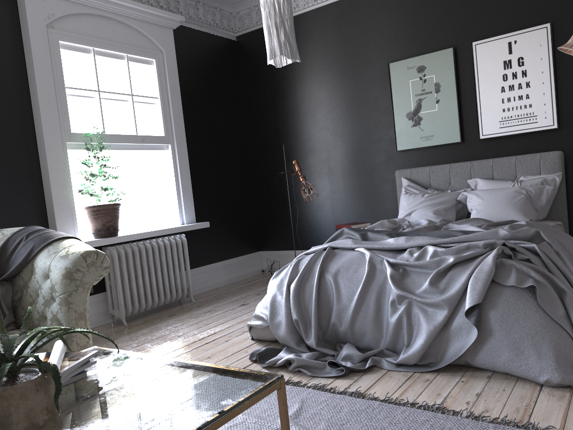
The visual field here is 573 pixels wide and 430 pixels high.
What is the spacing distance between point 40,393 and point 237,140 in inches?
240

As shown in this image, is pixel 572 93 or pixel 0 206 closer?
pixel 0 206

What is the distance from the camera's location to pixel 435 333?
3035 millimetres

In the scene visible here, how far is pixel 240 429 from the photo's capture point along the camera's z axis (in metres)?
2.54

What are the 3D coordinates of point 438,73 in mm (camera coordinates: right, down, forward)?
(1740, -1732, 5663)

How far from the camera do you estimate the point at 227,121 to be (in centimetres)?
706

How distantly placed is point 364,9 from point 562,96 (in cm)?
254

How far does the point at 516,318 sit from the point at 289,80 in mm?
4942

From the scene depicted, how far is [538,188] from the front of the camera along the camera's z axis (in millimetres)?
4806

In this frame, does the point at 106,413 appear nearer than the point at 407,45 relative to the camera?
Yes

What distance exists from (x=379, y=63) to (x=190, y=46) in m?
2.47

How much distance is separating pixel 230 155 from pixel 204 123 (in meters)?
0.62

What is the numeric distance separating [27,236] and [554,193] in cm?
479

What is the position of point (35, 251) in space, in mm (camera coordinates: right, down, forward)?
(-1747, 186, 3454)

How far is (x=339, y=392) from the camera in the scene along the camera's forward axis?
2846 millimetres

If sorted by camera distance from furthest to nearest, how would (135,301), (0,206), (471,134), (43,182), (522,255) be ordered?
(471,134) > (135,301) > (43,182) > (0,206) > (522,255)

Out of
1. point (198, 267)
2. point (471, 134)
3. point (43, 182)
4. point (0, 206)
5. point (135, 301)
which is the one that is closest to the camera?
point (0, 206)

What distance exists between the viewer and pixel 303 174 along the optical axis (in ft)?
22.7

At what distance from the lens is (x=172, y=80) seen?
239 inches

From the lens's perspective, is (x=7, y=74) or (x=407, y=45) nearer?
(x=7, y=74)

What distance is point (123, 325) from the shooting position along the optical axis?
5112 millimetres

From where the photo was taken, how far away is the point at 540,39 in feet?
16.6

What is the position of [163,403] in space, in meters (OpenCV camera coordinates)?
(-0.39, 0.56, 1.56)
